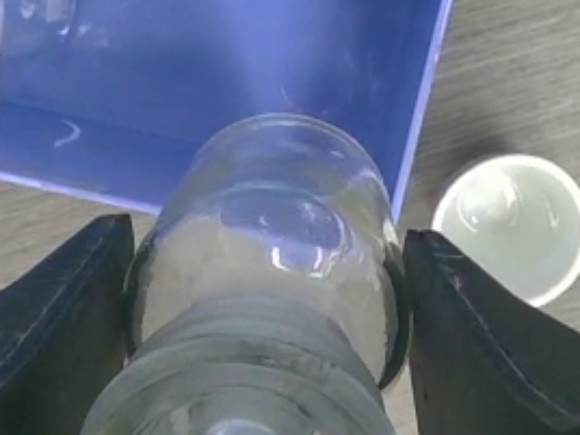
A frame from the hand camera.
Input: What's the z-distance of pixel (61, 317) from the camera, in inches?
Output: Approx. 4.1 in.
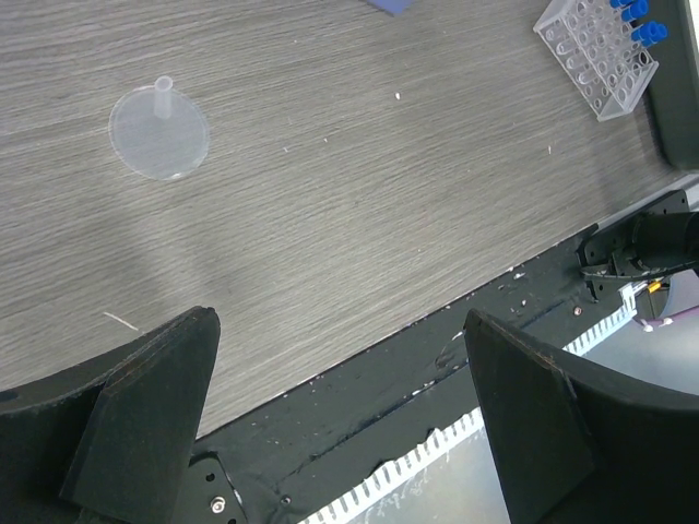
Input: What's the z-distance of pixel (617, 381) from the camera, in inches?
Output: Approx. 3.3 in.
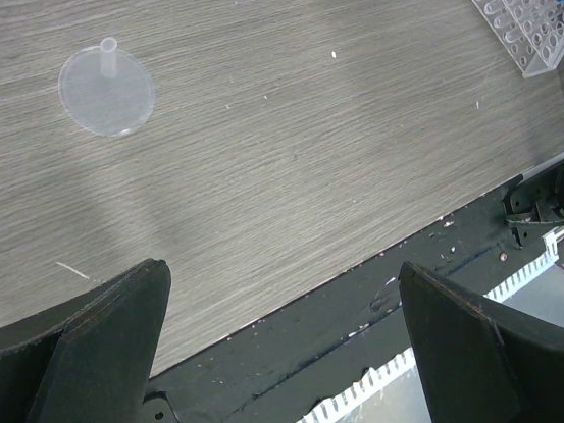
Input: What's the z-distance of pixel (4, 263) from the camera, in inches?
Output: Approx. 10.6 in.
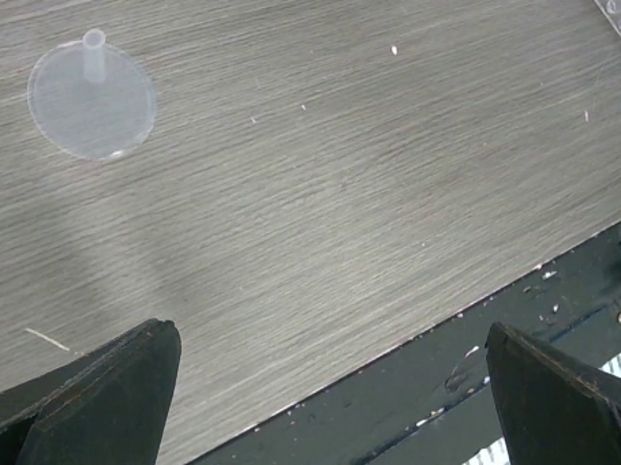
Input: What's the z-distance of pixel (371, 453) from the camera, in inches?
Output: Approx. 14.1 in.
